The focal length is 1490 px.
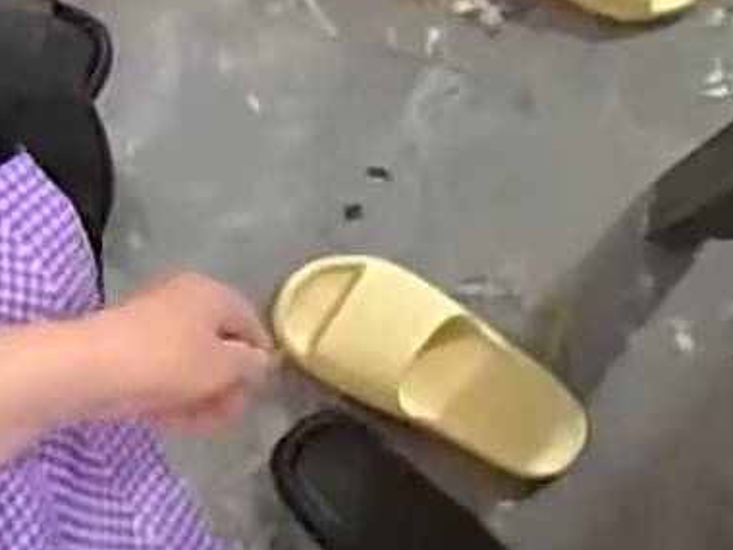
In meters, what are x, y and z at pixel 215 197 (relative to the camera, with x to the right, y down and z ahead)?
(-0.124, -0.063, 1.217)

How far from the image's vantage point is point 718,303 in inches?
48.77

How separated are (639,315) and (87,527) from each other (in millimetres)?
649

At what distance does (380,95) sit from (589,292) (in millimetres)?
234

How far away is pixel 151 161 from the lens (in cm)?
121.7

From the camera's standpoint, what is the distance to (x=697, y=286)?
123.9cm

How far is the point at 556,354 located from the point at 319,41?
32.2 centimetres

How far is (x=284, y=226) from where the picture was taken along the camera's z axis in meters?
1.218

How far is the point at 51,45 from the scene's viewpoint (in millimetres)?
1179

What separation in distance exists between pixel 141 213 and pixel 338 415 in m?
0.231

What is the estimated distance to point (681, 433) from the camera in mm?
1218

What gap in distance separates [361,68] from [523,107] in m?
0.139

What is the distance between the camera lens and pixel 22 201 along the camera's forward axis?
0.673 meters

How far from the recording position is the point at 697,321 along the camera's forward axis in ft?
4.041

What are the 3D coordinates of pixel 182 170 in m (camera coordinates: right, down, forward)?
(-0.152, -0.086, 1.220)

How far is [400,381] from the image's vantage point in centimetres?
116.2

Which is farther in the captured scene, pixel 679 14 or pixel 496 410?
pixel 679 14

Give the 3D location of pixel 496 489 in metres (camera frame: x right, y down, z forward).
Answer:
(0.102, 0.168, 1.181)

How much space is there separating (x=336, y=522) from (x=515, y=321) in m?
0.218
